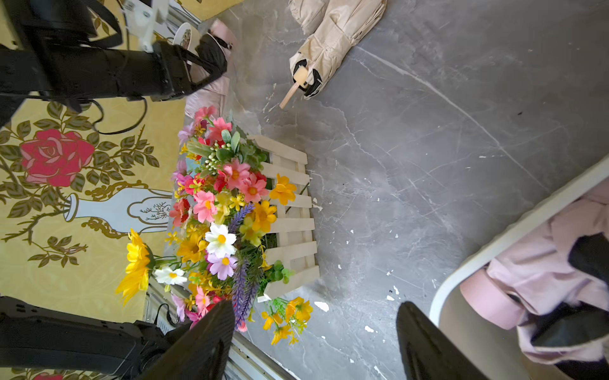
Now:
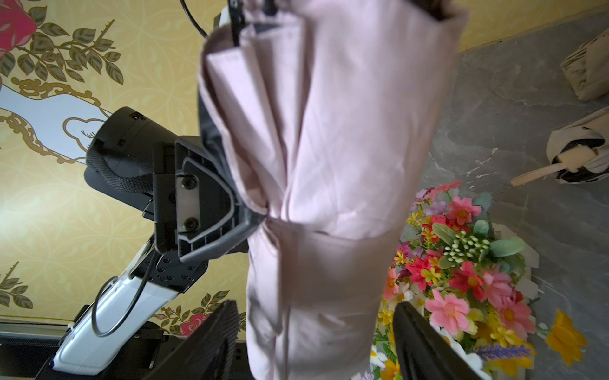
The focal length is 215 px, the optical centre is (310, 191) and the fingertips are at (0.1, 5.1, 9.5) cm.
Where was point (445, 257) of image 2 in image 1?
[206, 169]
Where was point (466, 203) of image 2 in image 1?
[220, 121]
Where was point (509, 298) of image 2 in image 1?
[247, 179]
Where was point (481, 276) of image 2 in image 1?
[223, 169]
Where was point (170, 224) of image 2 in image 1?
out of view
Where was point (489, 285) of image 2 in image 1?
[232, 175]
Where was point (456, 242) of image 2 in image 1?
[213, 154]
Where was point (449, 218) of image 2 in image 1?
[210, 138]
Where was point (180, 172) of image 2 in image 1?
out of view
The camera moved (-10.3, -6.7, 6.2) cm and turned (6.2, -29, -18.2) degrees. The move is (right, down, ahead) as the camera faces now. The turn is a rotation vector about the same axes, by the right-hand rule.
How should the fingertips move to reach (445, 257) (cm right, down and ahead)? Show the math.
In image 1: (206, 169)
Lens distortion: small
Without the rotation = (206, 169) rotated by (-6.2, 29, 18.2) degrees = (328, 182)
Parallax in x = 328 − 445 = -117 px
Pixels from centre = 328 − 310 = 18 px
Depth = (focal length × move right − pixels from centre × move ahead) ÷ parallax = (215 × (-10.3) − 18 × 6.2) ÷ (-117) = (-2214.5 − 111.6) ÷ (-117) = -2326.1 ÷ (-117) = 19.9 cm
Right of the camera ≈ 12.5 cm
Down from the camera ≈ 5.7 cm
Offset = (right, down, depth) − fingertips = (12.5, 5.7, 19.9) − (0.1, 5.1, 9.5) = (12.4, 0.6, 10.4) cm
If I closed now, would that point be between the fingertips? no
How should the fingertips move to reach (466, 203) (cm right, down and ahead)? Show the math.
In image 1: (220, 121)
Lens distortion: small
Without the rotation = (220, 121) rotated by (-6.2, 29, 18.2) degrees = (353, 143)
Parallax in x = 353 − 466 = -113 px
Pixels from centre = 353 − 310 = 43 px
Depth = (focal length × move right − pixels from centre × move ahead) ÷ parallax = (215 × (-10.3) − 43 × 6.2) ÷ (-113) = (-2214.5 − 266.6) ÷ (-113) = -2481.1 ÷ (-113) = 22.0 cm
Right of the camera = (x − centre x) × depth ÷ focal length = (466 − 310) × 22.0 ÷ 215 = 16.0 cm
Down from the camera = (y − centre y) × depth ÷ focal length = (203 − 191) × 22.0 ÷ 215 = 1.2 cm
Offset = (right, down, depth) − fingertips = (16.0, 1.2, 22.0) − (0.1, 5.1, 9.5) = (15.9, -3.9, 12.5) cm
If I closed now, would that point be between the fingertips? no
